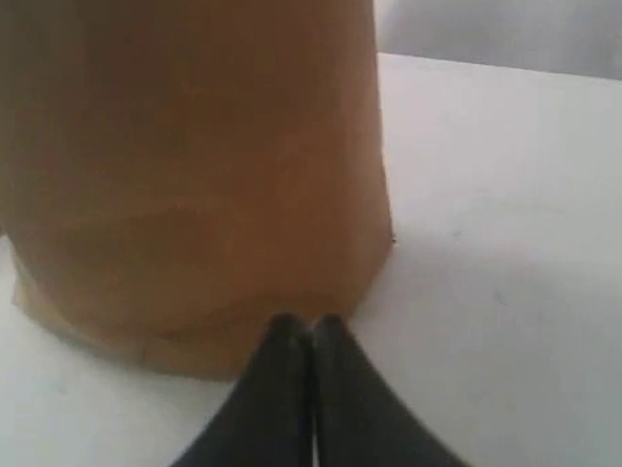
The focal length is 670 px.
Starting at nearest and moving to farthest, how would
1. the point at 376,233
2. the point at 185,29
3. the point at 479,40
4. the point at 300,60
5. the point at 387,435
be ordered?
the point at 387,435 → the point at 185,29 → the point at 300,60 → the point at 376,233 → the point at 479,40

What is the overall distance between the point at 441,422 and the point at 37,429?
0.20 metres

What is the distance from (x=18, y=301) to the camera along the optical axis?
0.41m

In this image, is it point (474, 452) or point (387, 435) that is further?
point (474, 452)

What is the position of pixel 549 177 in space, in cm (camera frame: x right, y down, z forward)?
(18.2, -4.3, 51.8)

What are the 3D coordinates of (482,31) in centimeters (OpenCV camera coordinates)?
(19.6, -23.0, 76.1)

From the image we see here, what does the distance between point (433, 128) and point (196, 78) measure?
0.39m

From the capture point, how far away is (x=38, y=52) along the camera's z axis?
0.22 metres

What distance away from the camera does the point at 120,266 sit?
11.09 inches

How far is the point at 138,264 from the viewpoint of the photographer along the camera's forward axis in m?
0.28

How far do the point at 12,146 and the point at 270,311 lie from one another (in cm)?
14.0

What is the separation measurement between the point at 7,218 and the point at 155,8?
0.11 metres

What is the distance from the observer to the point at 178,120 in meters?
0.24

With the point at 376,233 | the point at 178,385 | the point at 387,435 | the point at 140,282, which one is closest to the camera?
the point at 387,435

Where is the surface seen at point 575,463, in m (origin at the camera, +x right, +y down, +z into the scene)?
(0.118, 0.103, 0.314)

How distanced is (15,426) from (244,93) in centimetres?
20.9

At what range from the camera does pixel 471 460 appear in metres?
0.32

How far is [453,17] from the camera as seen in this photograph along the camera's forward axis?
767 millimetres

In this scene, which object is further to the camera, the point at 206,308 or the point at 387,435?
the point at 206,308

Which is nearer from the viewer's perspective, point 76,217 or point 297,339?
point 297,339

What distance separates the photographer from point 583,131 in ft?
1.90

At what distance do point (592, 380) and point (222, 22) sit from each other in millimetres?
260

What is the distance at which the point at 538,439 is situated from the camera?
325mm
